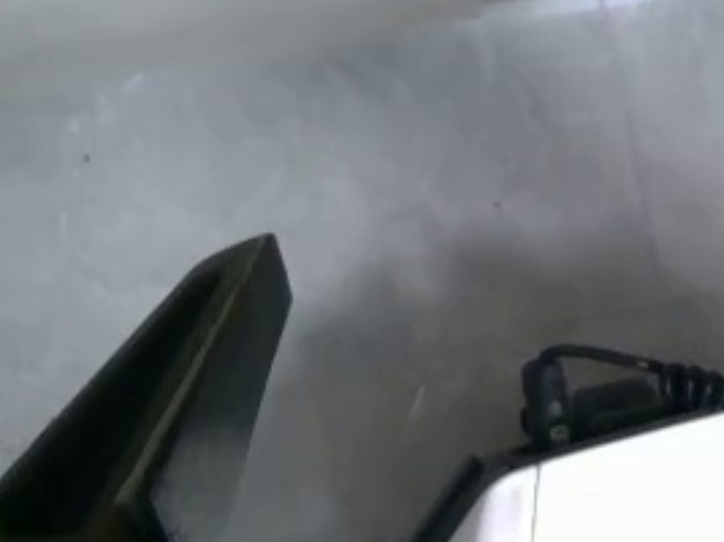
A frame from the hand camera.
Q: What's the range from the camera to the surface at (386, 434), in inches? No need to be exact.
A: 27 in
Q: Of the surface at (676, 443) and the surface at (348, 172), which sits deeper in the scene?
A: the surface at (348, 172)
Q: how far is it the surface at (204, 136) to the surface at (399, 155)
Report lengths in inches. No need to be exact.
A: 6 in
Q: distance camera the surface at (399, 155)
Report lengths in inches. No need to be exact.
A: 28 in
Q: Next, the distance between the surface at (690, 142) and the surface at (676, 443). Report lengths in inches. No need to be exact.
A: 14 in
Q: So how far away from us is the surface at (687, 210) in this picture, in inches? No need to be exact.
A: 27 in
